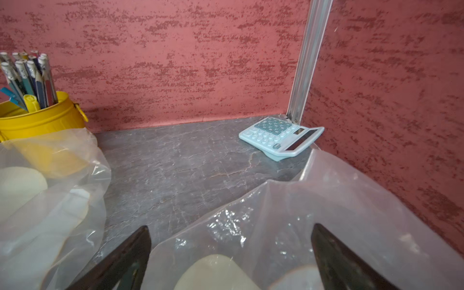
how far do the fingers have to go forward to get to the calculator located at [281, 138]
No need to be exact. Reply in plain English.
Depth-wise, along the approach, the calculator located at [281, 138] lies in front of the fingers by 0.25 meters.
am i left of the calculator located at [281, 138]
Yes.
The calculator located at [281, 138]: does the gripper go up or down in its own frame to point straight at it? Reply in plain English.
In the gripper's frame, pointing straight at the calculator located at [281, 138] requires the gripper to move down.
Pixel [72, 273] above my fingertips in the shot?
No.
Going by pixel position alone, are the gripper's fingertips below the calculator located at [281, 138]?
Yes.
